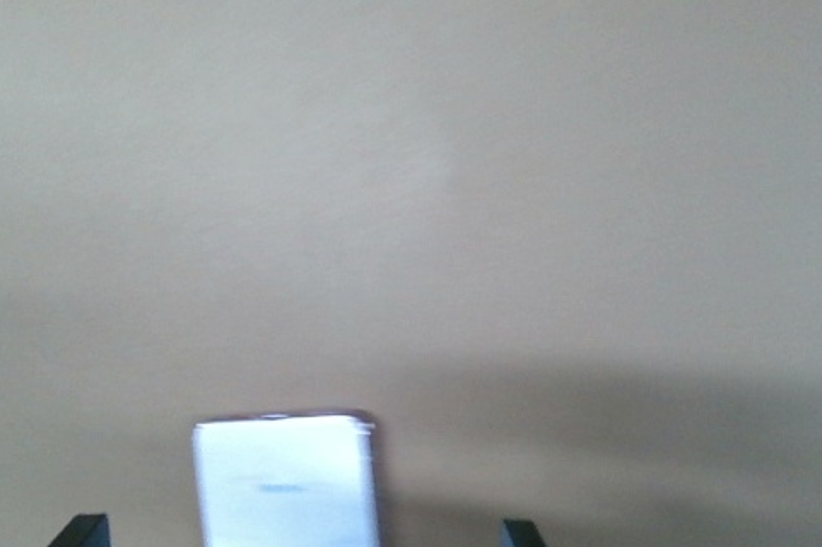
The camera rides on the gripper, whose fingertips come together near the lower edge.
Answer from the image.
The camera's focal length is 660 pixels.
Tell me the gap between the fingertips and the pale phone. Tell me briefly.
Something like 10.9 cm.
